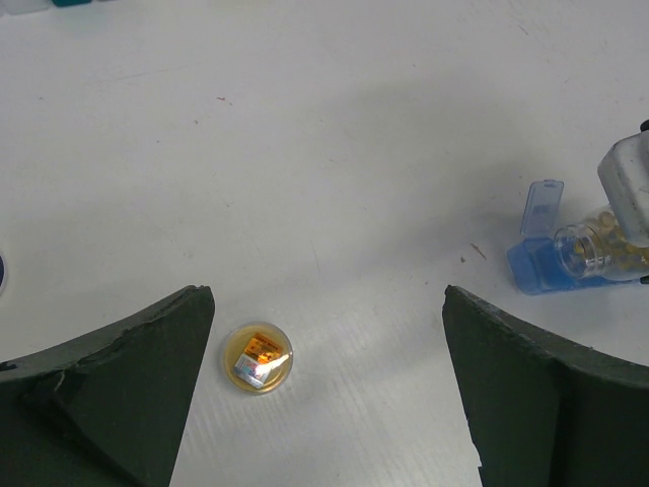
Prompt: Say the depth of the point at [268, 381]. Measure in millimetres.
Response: 211 mm.

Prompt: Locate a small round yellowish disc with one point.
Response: [258, 357]

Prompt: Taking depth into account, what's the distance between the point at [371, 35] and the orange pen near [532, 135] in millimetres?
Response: No orange pen visible.

